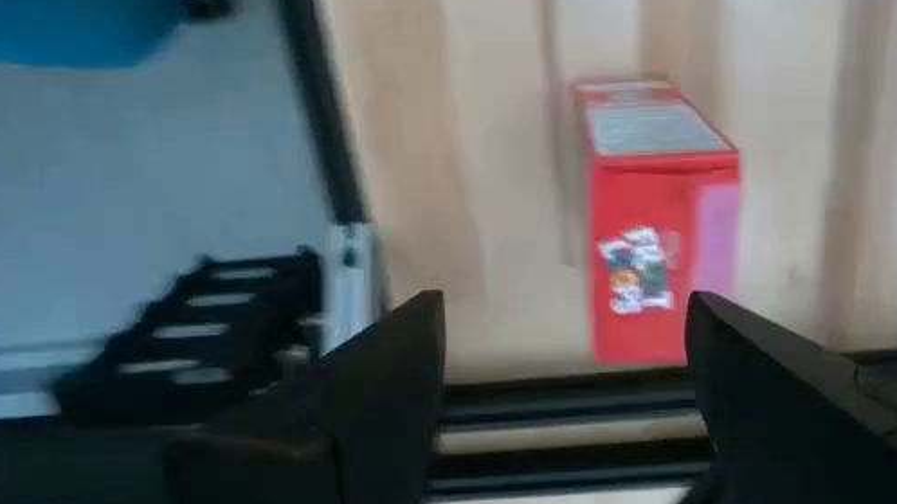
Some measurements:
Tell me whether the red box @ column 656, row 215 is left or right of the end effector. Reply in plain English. Relative to the end effector, the red box @ column 656, row 215 falls on the right.
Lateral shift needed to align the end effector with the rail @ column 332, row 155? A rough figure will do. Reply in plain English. Relative to the jaws, the side-to-side position of the rail @ column 332, row 155 is 10 cm left.
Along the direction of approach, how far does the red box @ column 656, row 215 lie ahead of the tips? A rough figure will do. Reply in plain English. The fingertips would come level with the red box @ column 656, row 215 after a forward move of 6 cm.
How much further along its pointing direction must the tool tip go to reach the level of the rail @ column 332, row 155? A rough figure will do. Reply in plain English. Counting only the direction the gripper points, the rail @ column 332, row 155 is ahead of the jaw tips by 19 cm.
